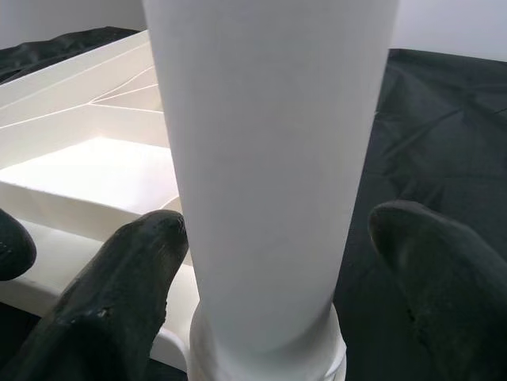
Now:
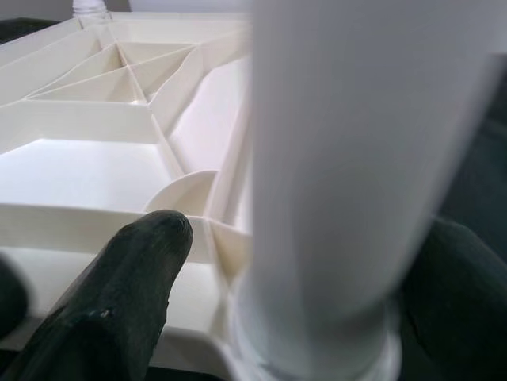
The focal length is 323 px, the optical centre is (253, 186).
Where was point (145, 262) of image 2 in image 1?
on the gripper
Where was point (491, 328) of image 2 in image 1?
on the gripper
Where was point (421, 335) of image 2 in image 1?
on the gripper
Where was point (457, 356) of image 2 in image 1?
on the gripper
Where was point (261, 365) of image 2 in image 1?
out of view
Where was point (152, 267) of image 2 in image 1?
on the gripper
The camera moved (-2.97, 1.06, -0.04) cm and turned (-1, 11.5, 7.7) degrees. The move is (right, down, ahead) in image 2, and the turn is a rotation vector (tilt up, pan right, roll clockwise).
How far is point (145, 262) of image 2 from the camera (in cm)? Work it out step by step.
In image 1: it moves with the camera, so can't triangulate
Estimated depth ≈ 6.9 cm
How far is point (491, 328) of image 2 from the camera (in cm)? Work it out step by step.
In image 1: it moves with the camera, so can't triangulate
Estimated depth ≈ 5.8 cm
